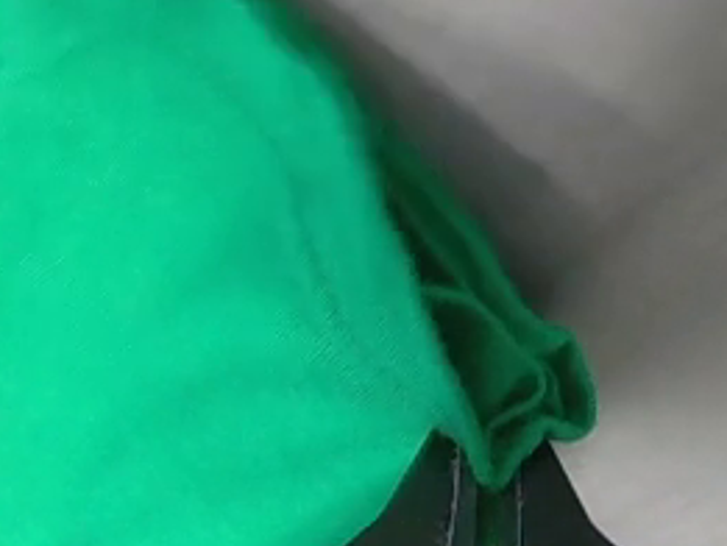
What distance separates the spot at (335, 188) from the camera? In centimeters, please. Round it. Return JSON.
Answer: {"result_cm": 14}
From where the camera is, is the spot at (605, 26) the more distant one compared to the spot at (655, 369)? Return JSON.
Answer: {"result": false}
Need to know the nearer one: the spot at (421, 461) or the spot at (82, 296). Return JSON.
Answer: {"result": "spot at (421, 461)"}
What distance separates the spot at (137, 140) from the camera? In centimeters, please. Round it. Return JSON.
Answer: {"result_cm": 16}
